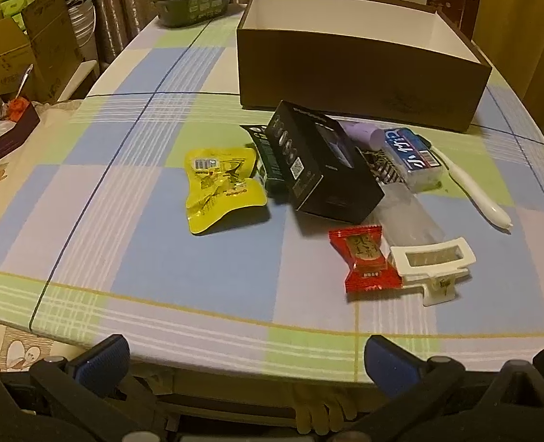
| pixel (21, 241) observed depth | 331 mm |
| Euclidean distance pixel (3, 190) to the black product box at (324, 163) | 869 mm |
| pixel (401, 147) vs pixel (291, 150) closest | pixel (291, 150) |
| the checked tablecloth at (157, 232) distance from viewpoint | 341 mm |
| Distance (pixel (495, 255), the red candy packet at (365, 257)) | 167 mm |
